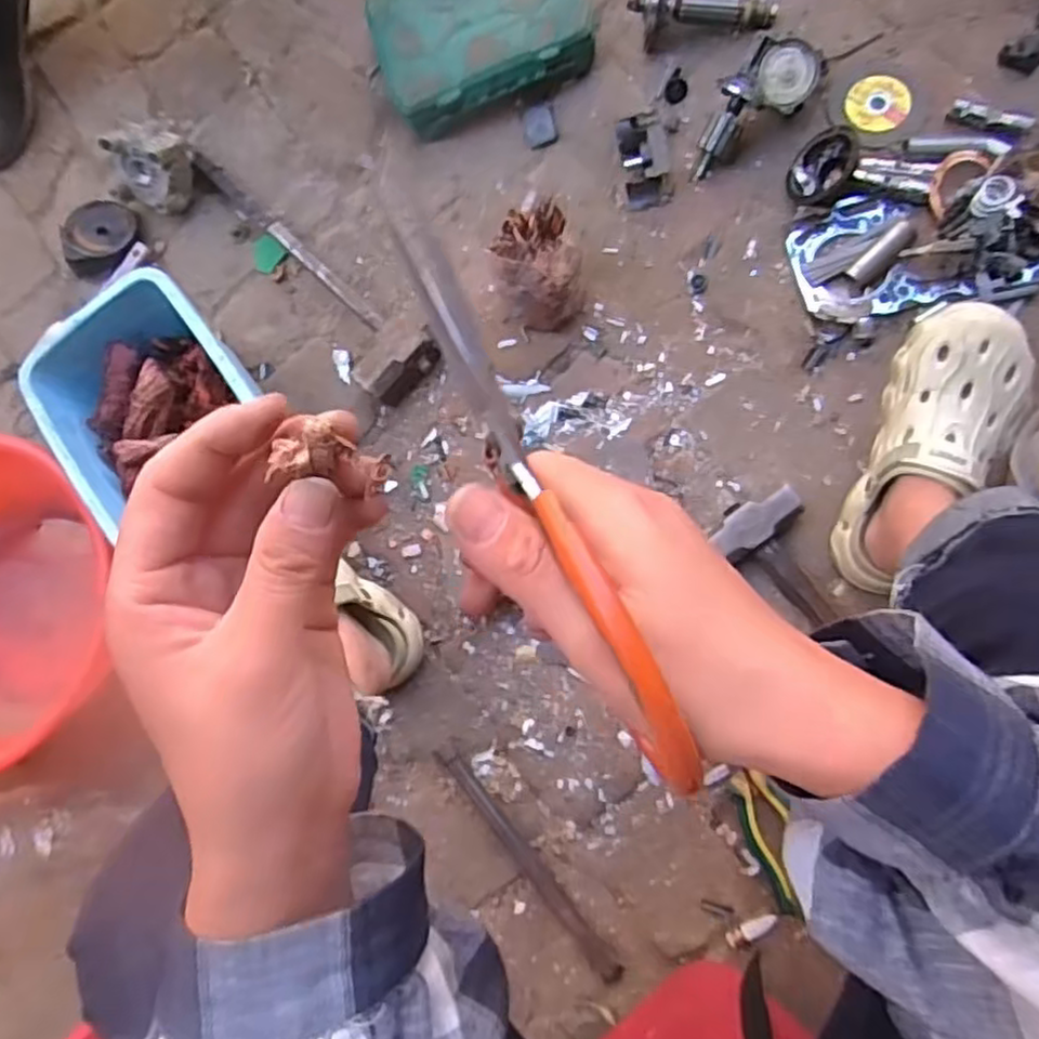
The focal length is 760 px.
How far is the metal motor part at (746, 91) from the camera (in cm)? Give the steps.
Edges: (815, 48), (693, 177)
True size ≈ 18.1 cm
Size in the image = sqrt((815 - 693)^2 + (177 - 48)^2) = 178 px
Depth = focal length * true size / size in the image = 760 * 18.1 / 178 = 77.3 cm
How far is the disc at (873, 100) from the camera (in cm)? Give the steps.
Edges: (842, 103), (913, 103)
True size ≈ 7.2 cm
Size in the image = 913 - 842 = 71 px
Depth = focal length * true size / size in the image = 760 * 7.2 / 71 = 77.1 cm
